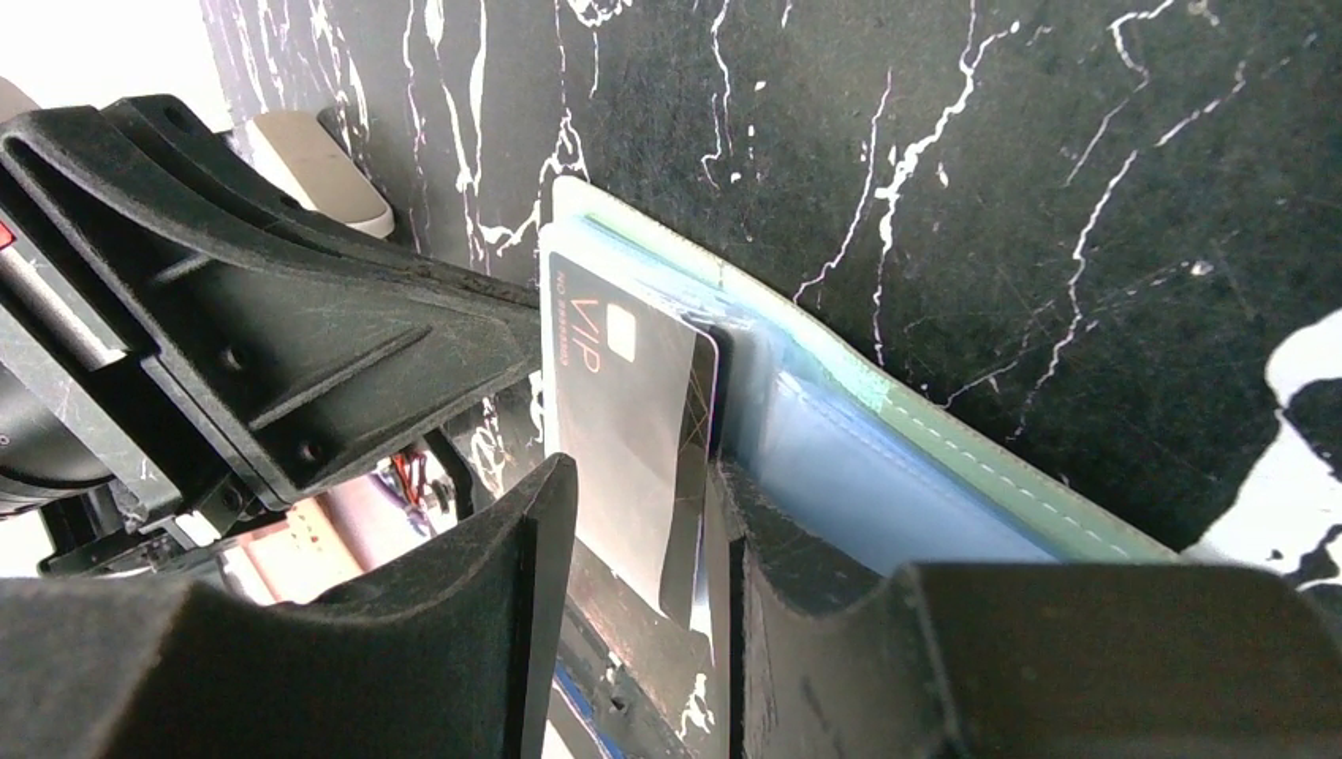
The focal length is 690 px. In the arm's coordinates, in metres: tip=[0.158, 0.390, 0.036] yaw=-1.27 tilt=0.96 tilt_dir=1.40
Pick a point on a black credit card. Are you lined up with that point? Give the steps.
Black credit card: pixel (630, 359)
Where the gripper would land if it went straight down: (661, 456)
Gap right in the picture ≈ -0.010 m
Gap up in the picture ≈ 0.021 m
Picture right, in the arm's axes = (cos(yaw), sin(yaw)) = (cos(-1.27), sin(-1.27)) = (0.296, -0.955)
Picture up, in the arm's axes = (-sin(yaw), cos(yaw)) = (0.955, 0.296)
Move = gap right · picture right + gap up · picture up = -0.010 · (0.296, -0.955) + 0.021 · (0.955, 0.296) = (0.017, 0.016) m
New position = tip + move = (0.158, 0.390) + (0.017, 0.016) = (0.175, 0.406) m
Length of the move = √(0.017² + 0.016²) = 0.023 m
Lined up (within 0.02 m)? 0.023 ≥ 0.02, so no
